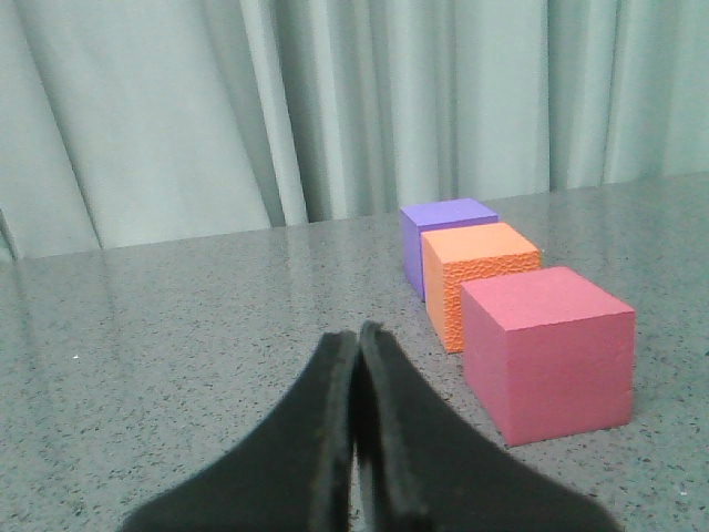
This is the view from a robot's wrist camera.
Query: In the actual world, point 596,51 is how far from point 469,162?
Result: 19.1cm.
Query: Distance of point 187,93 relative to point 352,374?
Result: 56.7cm.
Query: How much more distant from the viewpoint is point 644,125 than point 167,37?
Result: 9.7cm.
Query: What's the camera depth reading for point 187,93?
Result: 60.5cm.
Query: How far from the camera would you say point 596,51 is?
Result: 64.2cm.
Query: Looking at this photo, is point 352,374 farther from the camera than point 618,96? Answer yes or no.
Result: No.
